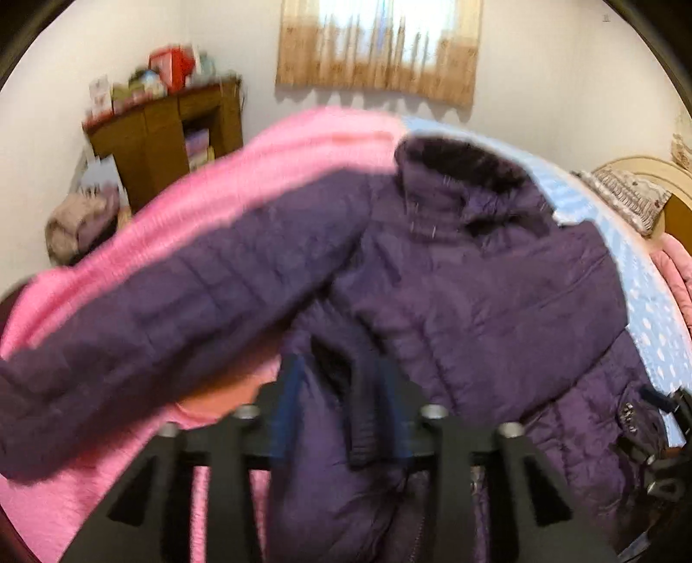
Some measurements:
Report the depth value at the surface at (507, 167). In centimeters, please. Roughly is fine. Tell me briefly. Answer: It's roughly 32 centimeters from the lens.
What's the camera depth reading for the surface at (409, 273) in centimeters? Roughly is fine. Tell me briefly. Answer: Its depth is about 20 centimeters.
How far from the camera would you say the pink blanket located at (260, 173) is in centimeters? Roughly is fine. Tell me briefly. Answer: Estimated at 34 centimeters.
